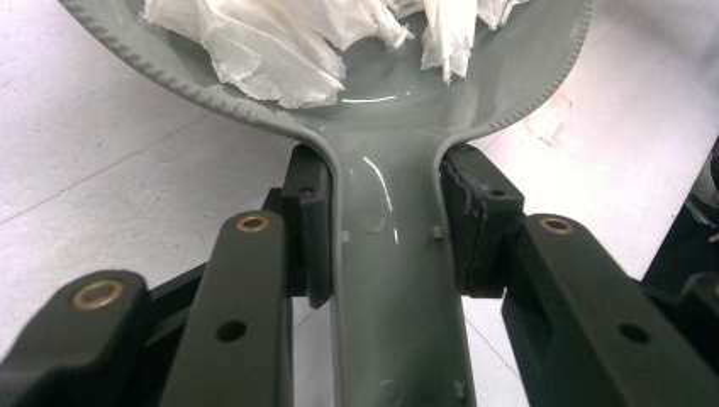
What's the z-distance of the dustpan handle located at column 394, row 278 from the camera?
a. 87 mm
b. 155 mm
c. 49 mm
a
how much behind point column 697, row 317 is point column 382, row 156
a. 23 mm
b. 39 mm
b
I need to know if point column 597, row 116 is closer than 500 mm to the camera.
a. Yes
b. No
a
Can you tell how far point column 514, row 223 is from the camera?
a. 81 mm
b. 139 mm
a
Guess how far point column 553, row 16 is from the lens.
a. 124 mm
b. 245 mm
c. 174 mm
a
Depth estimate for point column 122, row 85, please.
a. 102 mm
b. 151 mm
b
